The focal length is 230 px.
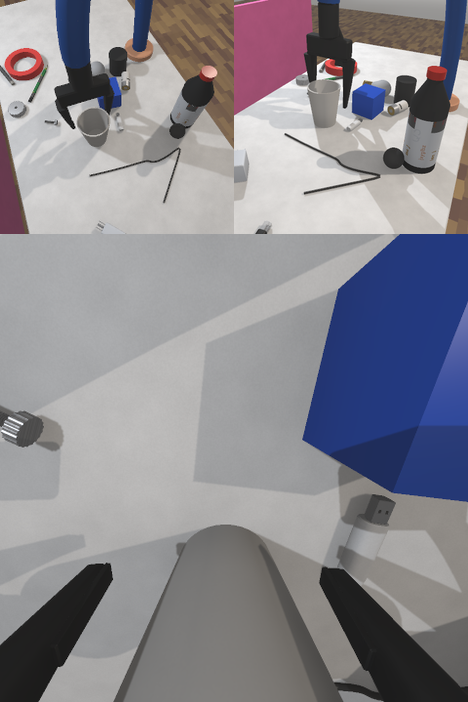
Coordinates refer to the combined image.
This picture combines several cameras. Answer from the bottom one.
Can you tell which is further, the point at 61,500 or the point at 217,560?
the point at 61,500

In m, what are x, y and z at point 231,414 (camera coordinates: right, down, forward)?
(-0.001, -0.024, 0.102)

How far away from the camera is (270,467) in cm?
11.1

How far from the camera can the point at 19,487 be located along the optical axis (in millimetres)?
108

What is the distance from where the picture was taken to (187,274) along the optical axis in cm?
8.5

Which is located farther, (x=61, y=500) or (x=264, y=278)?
(x=61, y=500)

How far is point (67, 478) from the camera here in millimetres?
108

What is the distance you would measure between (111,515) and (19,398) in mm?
66

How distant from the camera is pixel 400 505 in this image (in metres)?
0.121

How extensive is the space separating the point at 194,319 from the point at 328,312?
5.3cm

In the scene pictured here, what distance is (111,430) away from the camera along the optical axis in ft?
0.333

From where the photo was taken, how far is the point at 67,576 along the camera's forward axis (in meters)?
0.126

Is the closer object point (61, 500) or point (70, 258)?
point (70, 258)

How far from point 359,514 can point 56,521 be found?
0.157 meters

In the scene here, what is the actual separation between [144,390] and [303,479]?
85 mm

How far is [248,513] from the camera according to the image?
0.388 feet

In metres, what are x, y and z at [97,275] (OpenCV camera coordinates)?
(-0.051, -0.073, 0.084)
